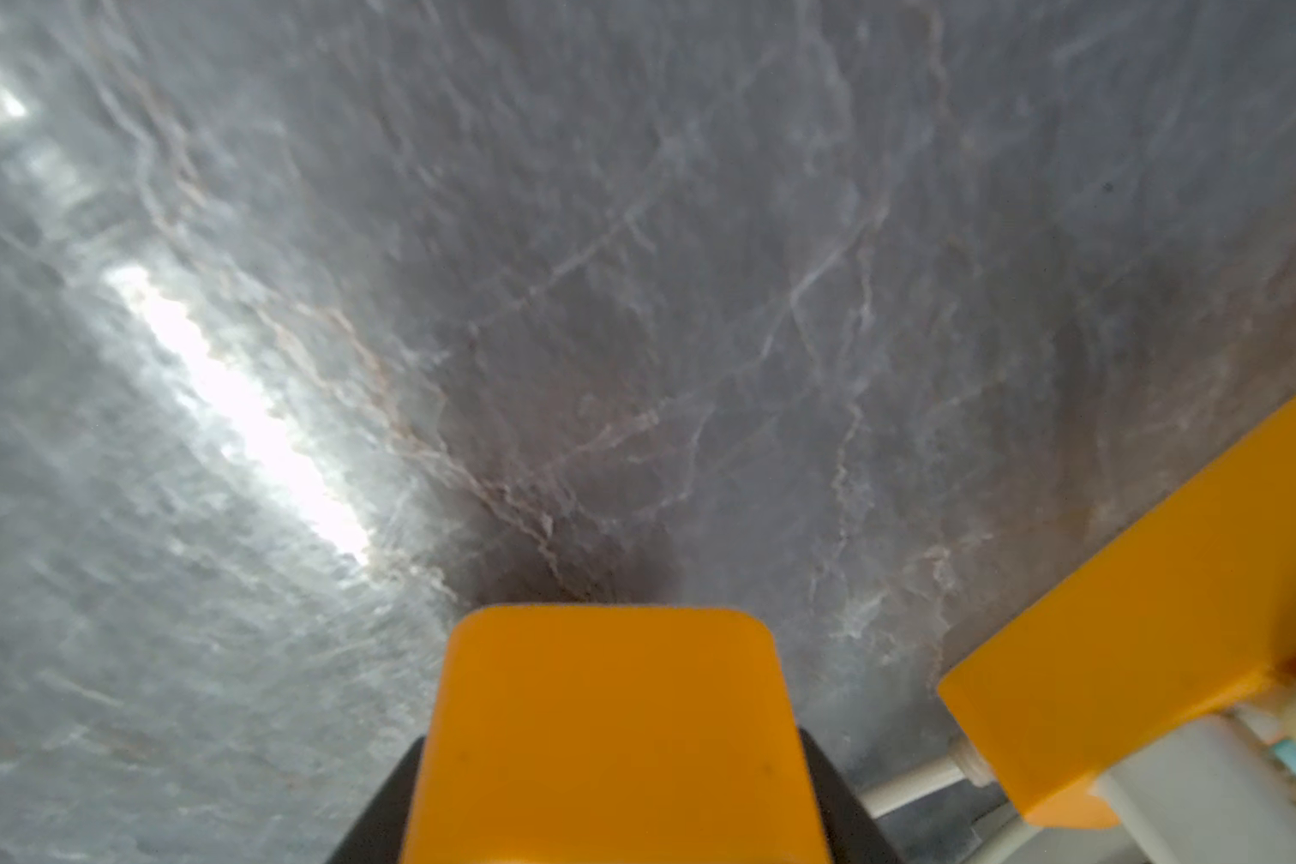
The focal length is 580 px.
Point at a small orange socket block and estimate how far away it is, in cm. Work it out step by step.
Pixel: (615, 828)
Edges: (417, 782), (810, 782)
Span in the image = 810 − 417 = 393 px
True span ≈ 4.5 cm
Distance = focal length × true span ÷ span in the image = 580 × 4.5 ÷ 393 = 6.6 cm
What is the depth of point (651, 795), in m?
0.063
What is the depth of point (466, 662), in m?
0.074
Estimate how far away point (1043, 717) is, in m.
0.128
